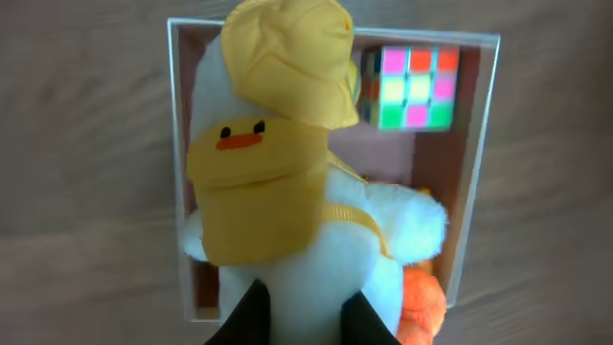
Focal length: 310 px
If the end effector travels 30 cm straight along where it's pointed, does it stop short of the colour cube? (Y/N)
N
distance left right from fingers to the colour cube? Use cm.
right by 7.0 cm
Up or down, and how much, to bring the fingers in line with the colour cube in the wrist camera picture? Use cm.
up by 4.0 cm
